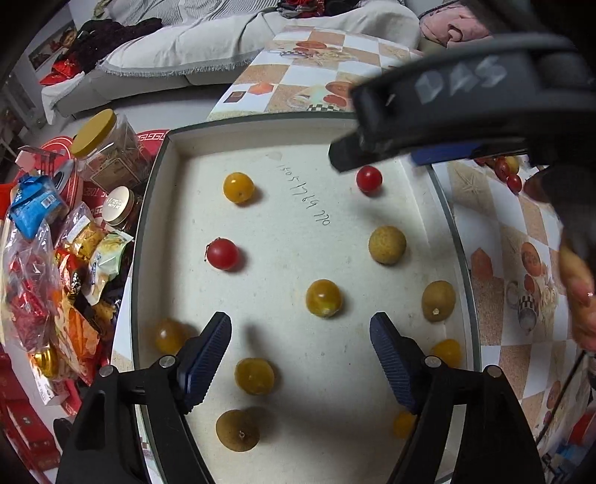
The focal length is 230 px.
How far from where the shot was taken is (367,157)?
0.309 ft

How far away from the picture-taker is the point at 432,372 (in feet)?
0.21

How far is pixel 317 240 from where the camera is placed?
15.6 centimetres

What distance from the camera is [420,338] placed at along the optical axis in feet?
0.45

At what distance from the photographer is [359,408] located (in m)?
0.12

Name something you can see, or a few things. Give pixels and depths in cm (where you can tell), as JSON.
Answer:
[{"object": "yellow tomato", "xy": [254, 376], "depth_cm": 11.0}, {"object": "yellow-lidded jar", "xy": [108, 149]}, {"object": "shallow tray", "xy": [157, 209], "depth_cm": 14.2}]

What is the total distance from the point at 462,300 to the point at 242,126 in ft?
0.68

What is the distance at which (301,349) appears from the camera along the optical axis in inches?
5.22

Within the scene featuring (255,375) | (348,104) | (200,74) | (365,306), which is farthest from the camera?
(200,74)

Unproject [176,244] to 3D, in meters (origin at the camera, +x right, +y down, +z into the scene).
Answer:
(-0.090, -0.007, 0.151)

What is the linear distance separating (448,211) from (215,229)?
0.17 m

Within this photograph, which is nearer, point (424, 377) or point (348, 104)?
point (424, 377)

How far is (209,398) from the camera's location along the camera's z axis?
0.12m

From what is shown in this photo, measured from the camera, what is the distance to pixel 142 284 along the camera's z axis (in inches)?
4.64

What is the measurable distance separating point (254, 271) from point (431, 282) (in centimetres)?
12.8

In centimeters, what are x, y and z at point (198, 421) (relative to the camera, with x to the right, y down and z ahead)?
(-6.8, 11.2, 11.3)

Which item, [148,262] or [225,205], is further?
[225,205]

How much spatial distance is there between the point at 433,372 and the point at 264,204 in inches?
5.77
